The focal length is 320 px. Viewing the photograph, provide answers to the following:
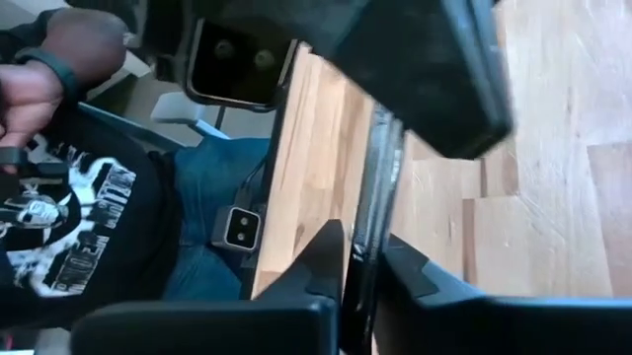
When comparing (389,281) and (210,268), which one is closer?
(389,281)

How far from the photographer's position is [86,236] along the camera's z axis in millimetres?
580

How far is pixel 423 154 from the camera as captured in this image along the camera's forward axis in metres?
0.303

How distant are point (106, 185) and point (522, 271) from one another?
2.220ft

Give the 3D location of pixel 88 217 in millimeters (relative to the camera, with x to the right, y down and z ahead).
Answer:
(-428, 72, 583)

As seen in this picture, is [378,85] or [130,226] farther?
[130,226]

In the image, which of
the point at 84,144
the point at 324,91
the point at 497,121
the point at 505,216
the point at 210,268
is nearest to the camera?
the point at 497,121

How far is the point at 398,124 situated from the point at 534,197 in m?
0.219

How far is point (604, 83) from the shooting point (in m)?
0.237

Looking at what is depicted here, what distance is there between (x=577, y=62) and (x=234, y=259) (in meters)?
0.727

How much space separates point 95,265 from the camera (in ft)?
1.954

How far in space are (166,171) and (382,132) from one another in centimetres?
78.7

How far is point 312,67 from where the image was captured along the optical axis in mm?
448

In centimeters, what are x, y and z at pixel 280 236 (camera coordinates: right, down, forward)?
(-4.7, 6.7, 37.0)

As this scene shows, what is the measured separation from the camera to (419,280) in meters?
0.065

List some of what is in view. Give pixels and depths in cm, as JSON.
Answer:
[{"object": "person", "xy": [80, 197], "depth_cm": 57.3}]

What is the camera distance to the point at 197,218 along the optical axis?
74.3cm

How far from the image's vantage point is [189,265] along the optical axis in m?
0.716
